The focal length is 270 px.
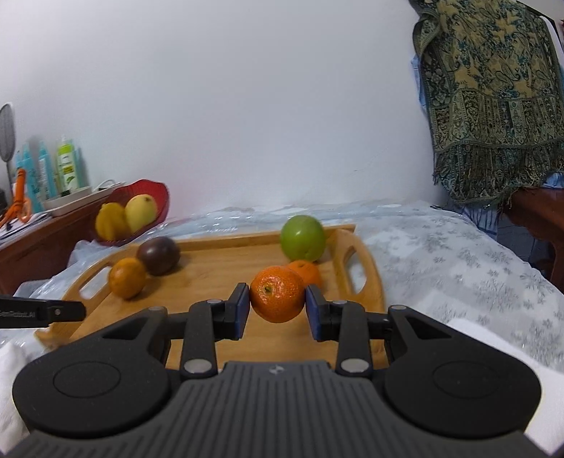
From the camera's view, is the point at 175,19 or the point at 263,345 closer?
the point at 263,345

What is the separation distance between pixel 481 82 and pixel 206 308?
75.4 cm

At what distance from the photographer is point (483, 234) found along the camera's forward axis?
38.2 centimetres

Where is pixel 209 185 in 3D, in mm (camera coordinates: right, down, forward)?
(-210, -126, 750)

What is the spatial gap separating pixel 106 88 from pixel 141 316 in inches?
36.57

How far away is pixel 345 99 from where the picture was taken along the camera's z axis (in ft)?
2.075

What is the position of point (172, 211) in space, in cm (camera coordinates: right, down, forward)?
(-34.1, -5.5, 78.9)

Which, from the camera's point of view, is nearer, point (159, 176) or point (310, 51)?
point (310, 51)

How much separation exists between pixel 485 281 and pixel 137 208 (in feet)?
1.986

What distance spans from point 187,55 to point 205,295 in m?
0.683

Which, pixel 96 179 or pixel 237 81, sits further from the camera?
pixel 96 179

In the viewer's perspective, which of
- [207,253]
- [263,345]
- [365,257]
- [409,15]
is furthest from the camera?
[409,15]

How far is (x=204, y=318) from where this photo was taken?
8.4cm

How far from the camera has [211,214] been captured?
2.182 feet

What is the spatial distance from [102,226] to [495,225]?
912 mm

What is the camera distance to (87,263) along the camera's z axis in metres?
0.428

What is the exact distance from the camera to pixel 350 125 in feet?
2.151

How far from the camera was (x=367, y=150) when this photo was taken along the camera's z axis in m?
0.674

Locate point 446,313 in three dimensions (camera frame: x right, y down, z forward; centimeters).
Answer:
(16.0, 8.2, 21.6)

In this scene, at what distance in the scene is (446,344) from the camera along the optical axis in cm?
6.0

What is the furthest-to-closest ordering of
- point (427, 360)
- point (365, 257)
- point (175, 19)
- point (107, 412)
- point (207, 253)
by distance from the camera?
point (175, 19) > point (207, 253) > point (365, 257) > point (427, 360) > point (107, 412)

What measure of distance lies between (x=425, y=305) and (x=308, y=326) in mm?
119

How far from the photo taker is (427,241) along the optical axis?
366 millimetres
